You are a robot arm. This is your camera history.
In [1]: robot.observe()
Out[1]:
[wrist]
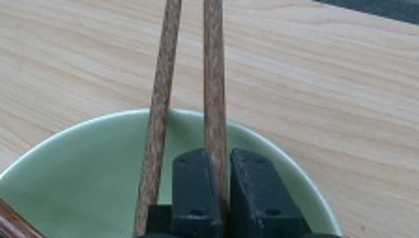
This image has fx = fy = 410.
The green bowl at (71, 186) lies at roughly 155 mm from the camera.
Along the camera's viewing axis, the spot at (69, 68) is 273 mm out.
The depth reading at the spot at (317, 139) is 225 mm.
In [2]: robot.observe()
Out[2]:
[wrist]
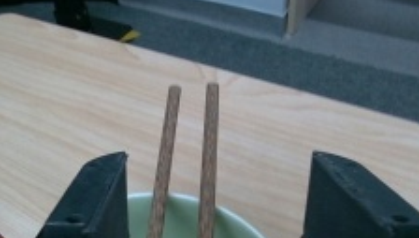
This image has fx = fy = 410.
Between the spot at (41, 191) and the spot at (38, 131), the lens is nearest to the spot at (41, 191).
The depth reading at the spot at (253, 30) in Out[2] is 1564 mm.
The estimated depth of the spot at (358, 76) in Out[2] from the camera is 1335 mm.
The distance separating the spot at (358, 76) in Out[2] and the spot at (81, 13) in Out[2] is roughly 986 mm.
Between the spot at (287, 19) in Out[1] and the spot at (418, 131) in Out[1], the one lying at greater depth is the spot at (287, 19) in Out[1].
